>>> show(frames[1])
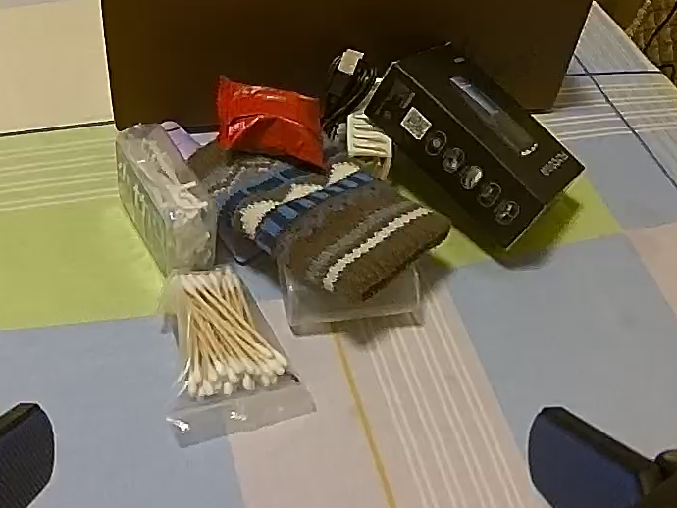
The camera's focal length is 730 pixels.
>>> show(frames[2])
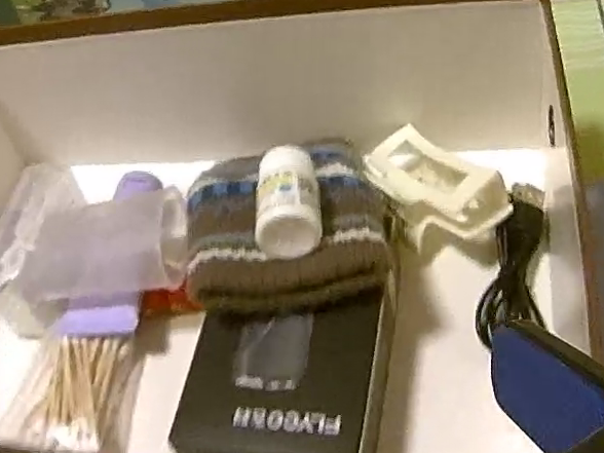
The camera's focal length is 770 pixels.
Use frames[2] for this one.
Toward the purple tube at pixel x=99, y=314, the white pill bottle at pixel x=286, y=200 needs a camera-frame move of 9 centimeters to the left, 6 centimeters down and 6 centimeters forward.
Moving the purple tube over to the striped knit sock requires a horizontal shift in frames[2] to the right.
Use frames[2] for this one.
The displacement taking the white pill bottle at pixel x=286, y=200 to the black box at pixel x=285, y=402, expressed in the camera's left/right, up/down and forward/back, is 0 centimeters to the left, 8 centimeters down and 2 centimeters back.
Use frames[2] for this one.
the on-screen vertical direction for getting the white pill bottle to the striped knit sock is down
